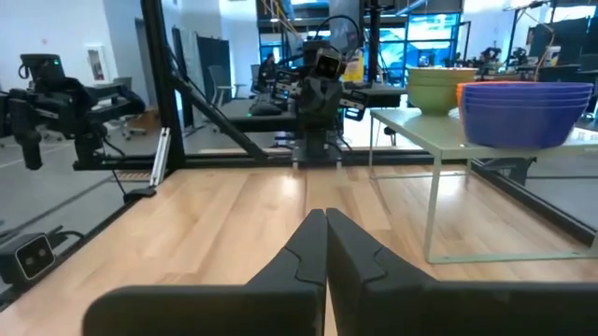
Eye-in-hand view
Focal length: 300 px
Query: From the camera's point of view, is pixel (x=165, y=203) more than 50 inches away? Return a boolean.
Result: False
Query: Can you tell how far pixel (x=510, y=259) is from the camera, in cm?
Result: 39.4
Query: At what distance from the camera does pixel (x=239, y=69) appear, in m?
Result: 4.669
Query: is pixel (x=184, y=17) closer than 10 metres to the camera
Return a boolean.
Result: True
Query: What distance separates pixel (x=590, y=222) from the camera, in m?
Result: 0.430
